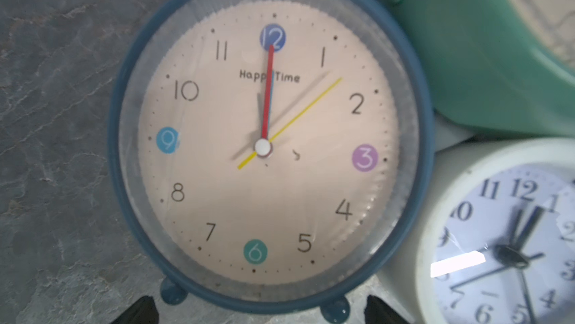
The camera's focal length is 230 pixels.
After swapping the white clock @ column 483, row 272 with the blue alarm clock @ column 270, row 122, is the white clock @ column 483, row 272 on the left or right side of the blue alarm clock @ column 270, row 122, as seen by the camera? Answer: left
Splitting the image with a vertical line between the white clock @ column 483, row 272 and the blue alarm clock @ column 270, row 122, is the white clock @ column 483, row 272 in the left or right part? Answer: right
